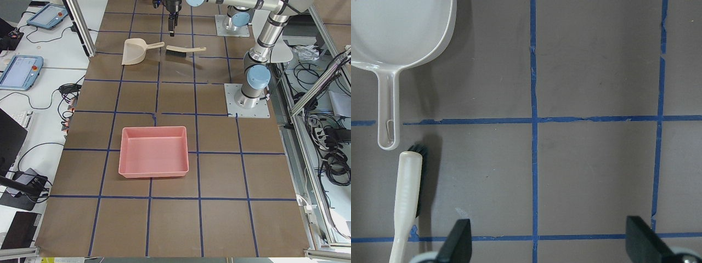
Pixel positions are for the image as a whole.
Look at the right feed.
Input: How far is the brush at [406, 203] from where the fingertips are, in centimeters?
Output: 37.2 cm
